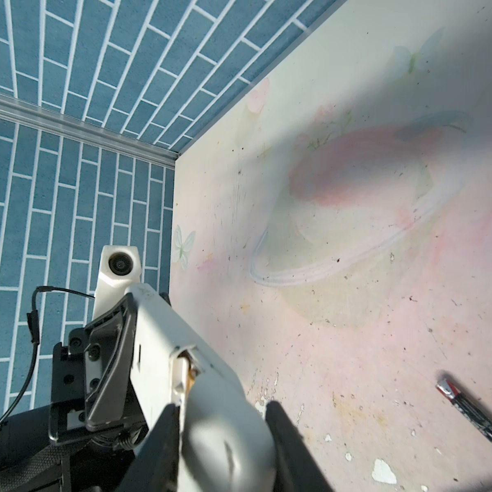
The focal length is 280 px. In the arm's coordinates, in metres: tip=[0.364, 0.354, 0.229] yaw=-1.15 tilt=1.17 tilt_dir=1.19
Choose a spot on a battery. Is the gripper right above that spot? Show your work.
Battery: at (483, 422)
Spot straight below the gripper: (464, 372)
Offset right in the image ~ 0.007 m
Offset up in the image ~ -0.028 m
Image right, in the arm's axes = (cos(yaw), sin(yaw)) = (cos(-1.15), sin(-1.15)) = (0.408, -0.913)
Image up, in the arm's axes = (-sin(yaw), cos(yaw)) = (0.913, 0.408)
Move = offset right * image right + offset up * image up = 0.007 * (0.408, -0.913) + (-0.028) * (0.913, 0.408) = (-0.023, -0.018) m
Goal = tip + move = (0.364, 0.354) + (-0.023, -0.018) = (0.341, 0.336) m
Length of the move = sqrt((-0.023)**2 + (-0.018)**2) = 0.029 m
Lined up (within 0.02 m)? 0.029 >= 0.02, so no
